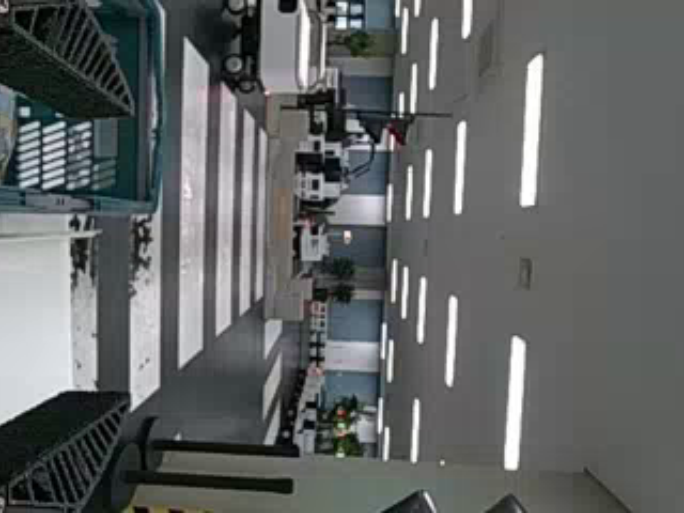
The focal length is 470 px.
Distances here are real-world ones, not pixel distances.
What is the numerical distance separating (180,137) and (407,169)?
8.68m

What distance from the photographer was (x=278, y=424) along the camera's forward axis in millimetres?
8553

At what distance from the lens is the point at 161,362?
2.79 meters

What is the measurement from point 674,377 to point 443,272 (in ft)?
16.20

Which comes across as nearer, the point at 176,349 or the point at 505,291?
the point at 176,349

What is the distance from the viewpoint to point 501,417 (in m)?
4.54

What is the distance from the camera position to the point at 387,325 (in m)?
12.84

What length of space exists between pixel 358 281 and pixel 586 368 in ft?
34.18

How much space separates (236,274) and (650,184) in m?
3.51

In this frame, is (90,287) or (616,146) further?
(616,146)

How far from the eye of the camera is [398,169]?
40.178ft

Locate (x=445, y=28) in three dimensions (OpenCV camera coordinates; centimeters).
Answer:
(168.7, -374.2, 769.4)

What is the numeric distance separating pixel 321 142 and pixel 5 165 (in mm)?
8966

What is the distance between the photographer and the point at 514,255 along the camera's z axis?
4426 millimetres

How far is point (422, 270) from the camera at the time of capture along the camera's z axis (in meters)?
9.00

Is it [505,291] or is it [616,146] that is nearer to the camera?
[616,146]

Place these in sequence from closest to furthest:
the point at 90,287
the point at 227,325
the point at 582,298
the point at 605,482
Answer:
the point at 90,287, the point at 605,482, the point at 582,298, the point at 227,325

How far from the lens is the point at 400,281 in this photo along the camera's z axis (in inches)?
462.39

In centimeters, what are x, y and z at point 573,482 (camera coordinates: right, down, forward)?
(138.8, 135.9, 288.1)

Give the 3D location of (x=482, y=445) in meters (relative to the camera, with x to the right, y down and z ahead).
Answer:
(1.483, 2.023, 5.056)

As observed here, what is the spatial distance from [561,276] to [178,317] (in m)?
2.73

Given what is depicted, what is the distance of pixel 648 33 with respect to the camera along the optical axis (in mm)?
2594

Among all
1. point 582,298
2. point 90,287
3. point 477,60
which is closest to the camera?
point 90,287
